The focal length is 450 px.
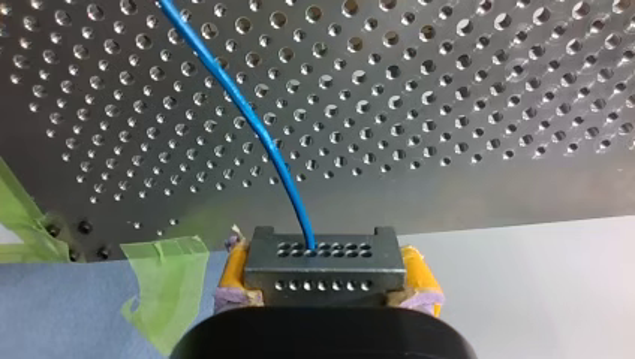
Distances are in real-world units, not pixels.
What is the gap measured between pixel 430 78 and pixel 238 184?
5.96 inches

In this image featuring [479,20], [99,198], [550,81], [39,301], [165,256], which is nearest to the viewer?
[479,20]

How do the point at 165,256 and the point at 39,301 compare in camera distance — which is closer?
the point at 165,256

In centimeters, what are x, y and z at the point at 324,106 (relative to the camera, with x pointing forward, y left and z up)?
(28.3, -0.3, 5.4)

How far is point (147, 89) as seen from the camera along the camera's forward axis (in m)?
0.283

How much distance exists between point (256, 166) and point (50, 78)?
0.456 ft

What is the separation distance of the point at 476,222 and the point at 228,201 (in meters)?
0.188

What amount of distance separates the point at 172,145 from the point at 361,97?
0.133 meters

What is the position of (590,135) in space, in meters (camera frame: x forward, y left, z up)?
(0.288, -0.173, 0.036)

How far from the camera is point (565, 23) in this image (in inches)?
9.59

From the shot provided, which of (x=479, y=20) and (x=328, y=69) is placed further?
(x=328, y=69)

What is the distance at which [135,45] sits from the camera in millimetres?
263

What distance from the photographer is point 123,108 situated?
0.954ft

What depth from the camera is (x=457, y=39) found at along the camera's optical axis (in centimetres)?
25.2

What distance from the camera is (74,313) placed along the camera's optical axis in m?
0.525

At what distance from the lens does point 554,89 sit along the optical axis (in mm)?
269

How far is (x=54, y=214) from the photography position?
35.6 centimetres
